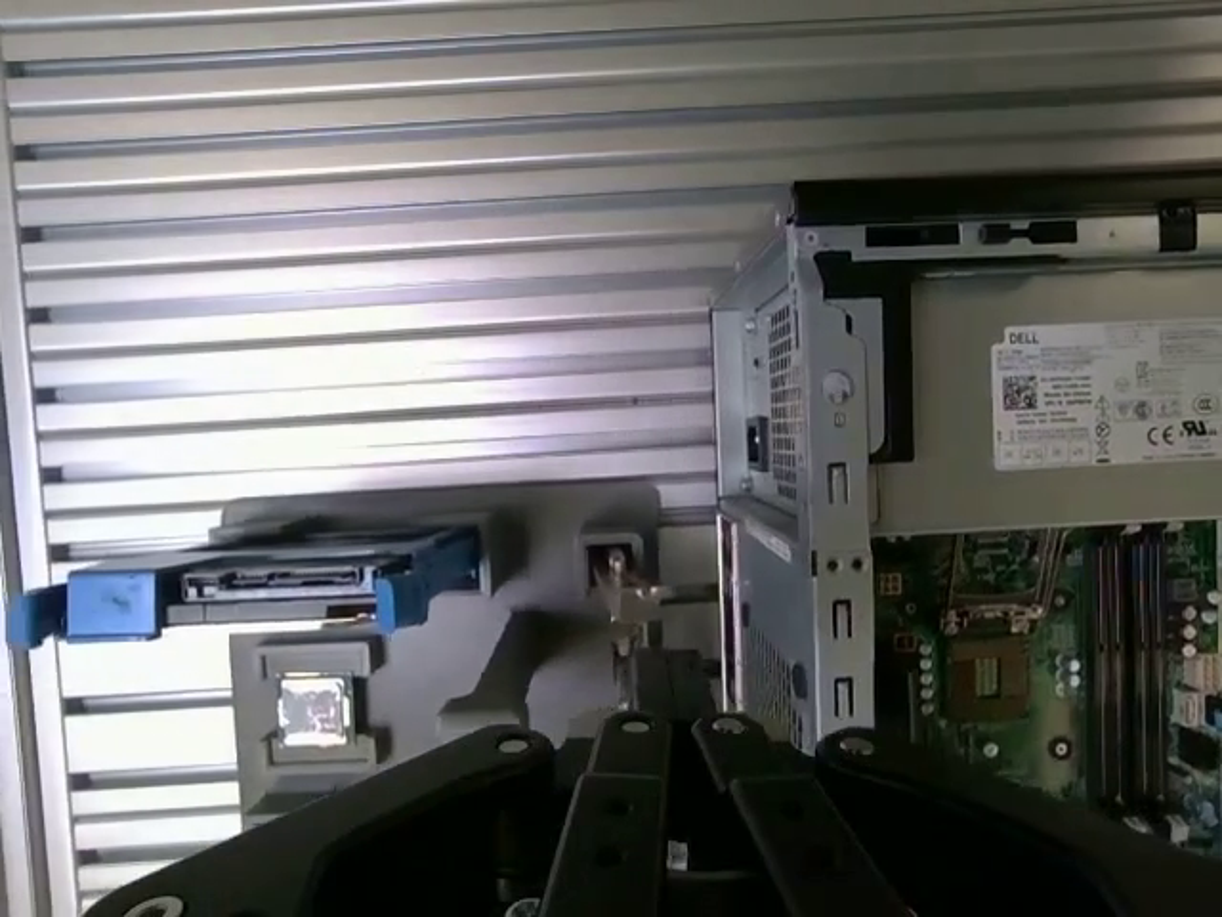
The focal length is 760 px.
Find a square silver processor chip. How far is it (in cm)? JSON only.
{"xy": [316, 702], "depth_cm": 36.4}
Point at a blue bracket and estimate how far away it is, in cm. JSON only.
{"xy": [443, 564], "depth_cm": 28.4}
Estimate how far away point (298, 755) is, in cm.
36.8
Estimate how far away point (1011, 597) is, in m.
0.370
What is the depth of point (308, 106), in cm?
36.7
